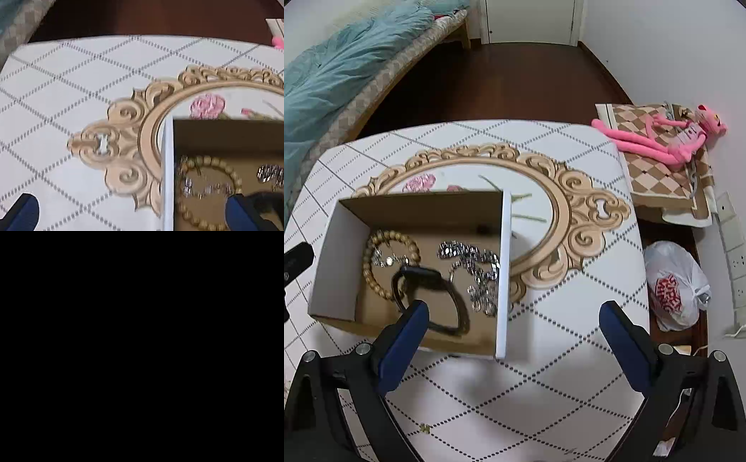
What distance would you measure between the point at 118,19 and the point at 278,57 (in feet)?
3.071

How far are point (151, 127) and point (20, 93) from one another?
18.4 cm

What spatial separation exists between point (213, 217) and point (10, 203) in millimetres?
209

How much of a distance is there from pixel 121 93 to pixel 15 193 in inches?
6.68

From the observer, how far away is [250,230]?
3.14 inches

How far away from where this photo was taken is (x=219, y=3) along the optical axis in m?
1.187

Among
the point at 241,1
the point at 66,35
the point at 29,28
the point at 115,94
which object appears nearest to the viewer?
the point at 115,94

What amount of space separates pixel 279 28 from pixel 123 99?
0.792m

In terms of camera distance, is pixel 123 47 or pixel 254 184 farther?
pixel 123 47

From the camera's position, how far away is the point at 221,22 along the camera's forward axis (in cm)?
108.1

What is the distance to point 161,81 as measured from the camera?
283 millimetres

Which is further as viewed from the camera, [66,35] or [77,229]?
[66,35]

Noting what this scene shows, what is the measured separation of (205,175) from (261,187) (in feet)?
0.213

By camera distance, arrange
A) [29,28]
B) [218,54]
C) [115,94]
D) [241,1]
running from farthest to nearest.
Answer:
[241,1], [29,28], [218,54], [115,94]

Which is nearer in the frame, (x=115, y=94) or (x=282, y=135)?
(x=282, y=135)

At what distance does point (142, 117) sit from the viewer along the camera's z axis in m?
0.257

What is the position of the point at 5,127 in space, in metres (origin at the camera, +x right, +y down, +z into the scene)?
(-0.172, 0.013, 0.252)

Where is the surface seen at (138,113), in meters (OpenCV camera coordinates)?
(-0.004, -0.002, 0.259)

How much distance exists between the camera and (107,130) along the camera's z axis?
0.248 m

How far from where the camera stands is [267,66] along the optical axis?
300 millimetres

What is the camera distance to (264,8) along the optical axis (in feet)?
3.925

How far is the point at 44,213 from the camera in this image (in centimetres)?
19.9

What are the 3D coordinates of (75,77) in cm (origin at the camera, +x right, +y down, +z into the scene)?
(-8.7, -5.0, 29.0)
